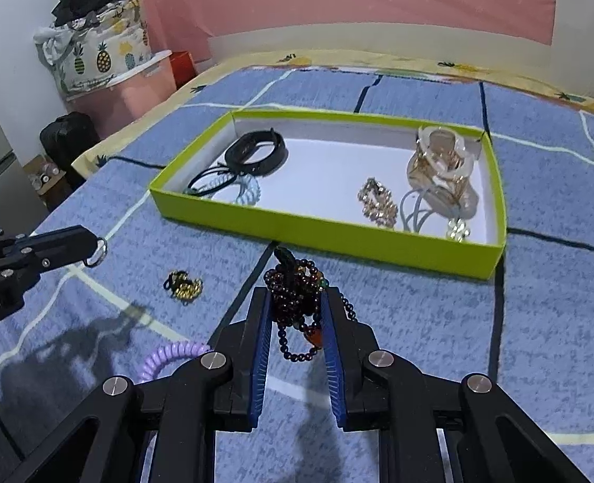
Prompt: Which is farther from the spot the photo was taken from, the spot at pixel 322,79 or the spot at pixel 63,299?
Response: The spot at pixel 322,79

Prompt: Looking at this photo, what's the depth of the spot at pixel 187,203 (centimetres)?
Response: Roughly 24.6 cm

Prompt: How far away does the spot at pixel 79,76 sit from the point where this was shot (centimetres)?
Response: Roughly 105.7 cm

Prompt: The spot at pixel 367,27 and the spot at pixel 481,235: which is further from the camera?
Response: The spot at pixel 367,27

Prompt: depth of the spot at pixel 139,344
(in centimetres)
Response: Roughly 18.9 cm

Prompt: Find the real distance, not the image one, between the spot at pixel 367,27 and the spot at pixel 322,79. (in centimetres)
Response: Roughly 103.4 cm

